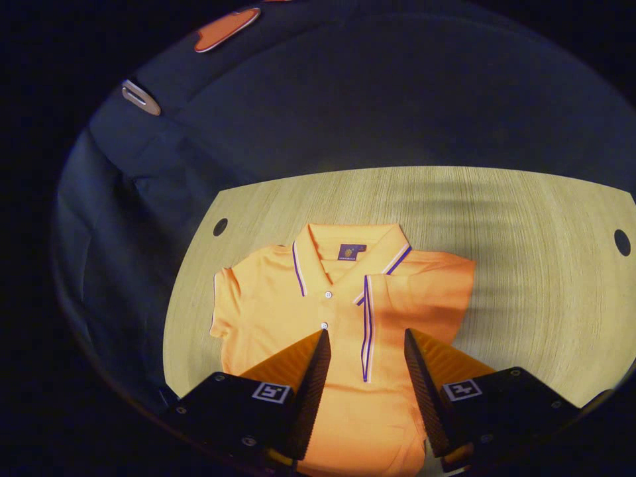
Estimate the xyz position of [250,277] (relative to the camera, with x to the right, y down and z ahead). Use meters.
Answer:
(-0.116, 0.072, 0.340)

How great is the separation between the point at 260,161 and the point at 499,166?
45.7cm

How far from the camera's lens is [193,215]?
662mm

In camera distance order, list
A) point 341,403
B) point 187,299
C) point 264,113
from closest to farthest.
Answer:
point 341,403 → point 264,113 → point 187,299

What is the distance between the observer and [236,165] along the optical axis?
0.462m

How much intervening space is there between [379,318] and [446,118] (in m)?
0.291

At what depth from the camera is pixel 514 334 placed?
124 mm

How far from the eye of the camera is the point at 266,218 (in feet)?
1.344

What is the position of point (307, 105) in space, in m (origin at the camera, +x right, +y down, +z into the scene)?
(-0.027, -0.211, 0.244)

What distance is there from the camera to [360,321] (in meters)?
0.225

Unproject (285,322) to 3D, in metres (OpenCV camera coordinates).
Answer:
(-0.050, 0.130, 0.270)

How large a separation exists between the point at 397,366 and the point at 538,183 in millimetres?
361

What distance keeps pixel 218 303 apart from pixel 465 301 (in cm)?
37.9

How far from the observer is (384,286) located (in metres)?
0.223

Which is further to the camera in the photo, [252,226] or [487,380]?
[252,226]

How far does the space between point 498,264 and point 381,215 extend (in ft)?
0.578

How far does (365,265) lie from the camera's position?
0.251m

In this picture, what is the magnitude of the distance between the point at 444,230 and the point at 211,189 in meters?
0.639

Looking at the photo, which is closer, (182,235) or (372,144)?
(372,144)

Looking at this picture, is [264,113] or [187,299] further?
[187,299]

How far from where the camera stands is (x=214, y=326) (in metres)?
0.316

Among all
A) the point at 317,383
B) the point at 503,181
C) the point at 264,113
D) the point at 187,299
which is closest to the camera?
the point at 317,383

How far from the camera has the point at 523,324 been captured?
0.404 feet
